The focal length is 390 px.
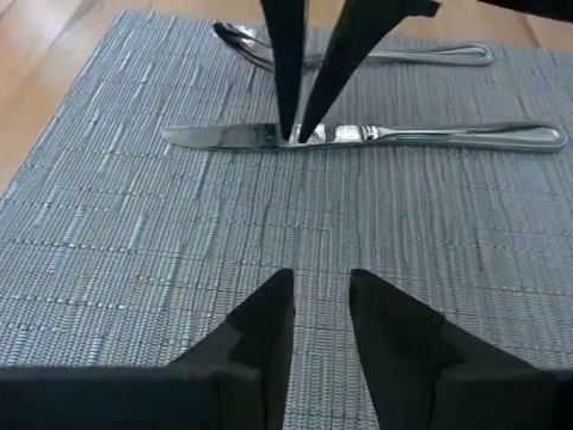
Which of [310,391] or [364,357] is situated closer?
[364,357]

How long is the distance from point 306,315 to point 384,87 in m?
0.148

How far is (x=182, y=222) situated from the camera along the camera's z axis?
0.564ft

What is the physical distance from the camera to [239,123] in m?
0.207

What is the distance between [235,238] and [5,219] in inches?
4.04

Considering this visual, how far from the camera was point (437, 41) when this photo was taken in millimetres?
258

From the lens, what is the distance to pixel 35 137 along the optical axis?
0.646ft

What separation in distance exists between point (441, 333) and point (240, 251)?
0.354ft

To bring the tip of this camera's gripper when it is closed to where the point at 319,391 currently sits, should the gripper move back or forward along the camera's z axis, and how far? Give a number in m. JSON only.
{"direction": "forward", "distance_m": 0.026}

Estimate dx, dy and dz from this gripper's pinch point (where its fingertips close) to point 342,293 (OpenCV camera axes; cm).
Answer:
(1.2, 1.1, 4.7)

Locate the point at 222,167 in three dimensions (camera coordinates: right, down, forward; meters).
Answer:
(-0.031, -0.023, 0.190)

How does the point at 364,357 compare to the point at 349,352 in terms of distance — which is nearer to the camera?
the point at 364,357

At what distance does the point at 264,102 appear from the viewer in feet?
0.714

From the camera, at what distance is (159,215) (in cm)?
17.3

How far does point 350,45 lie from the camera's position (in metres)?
0.151

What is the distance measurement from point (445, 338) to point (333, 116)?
165mm

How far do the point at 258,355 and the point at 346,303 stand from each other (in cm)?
9.8

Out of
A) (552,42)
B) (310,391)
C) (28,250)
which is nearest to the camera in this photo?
(310,391)

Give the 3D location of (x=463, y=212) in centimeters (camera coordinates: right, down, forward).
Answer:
(8.3, -0.1, 18.1)

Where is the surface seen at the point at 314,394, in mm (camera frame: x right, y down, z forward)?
(10, 63, 135)

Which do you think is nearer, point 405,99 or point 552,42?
point 405,99

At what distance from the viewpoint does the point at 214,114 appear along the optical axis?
0.211m

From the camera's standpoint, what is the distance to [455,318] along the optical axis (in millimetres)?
152

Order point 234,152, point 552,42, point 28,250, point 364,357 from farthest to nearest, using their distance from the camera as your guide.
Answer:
point 552,42, point 234,152, point 28,250, point 364,357

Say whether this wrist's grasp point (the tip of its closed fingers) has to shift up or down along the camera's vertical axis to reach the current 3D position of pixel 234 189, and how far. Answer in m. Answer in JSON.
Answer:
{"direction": "up", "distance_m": 0.032}

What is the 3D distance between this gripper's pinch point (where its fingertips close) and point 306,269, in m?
0.052

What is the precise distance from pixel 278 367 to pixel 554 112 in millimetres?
236
